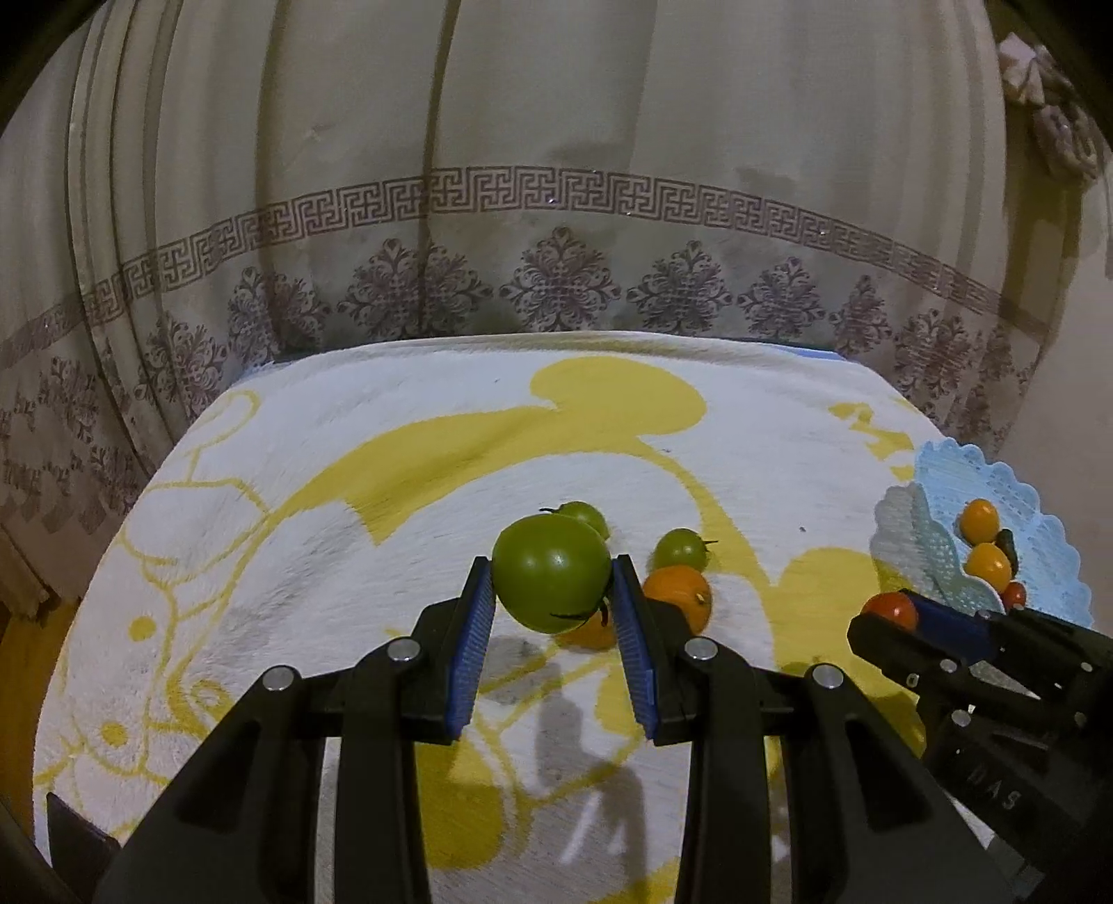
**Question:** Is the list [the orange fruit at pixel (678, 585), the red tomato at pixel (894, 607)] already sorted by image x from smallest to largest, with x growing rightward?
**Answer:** yes

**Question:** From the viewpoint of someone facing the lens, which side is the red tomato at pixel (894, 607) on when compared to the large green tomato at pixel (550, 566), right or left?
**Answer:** left

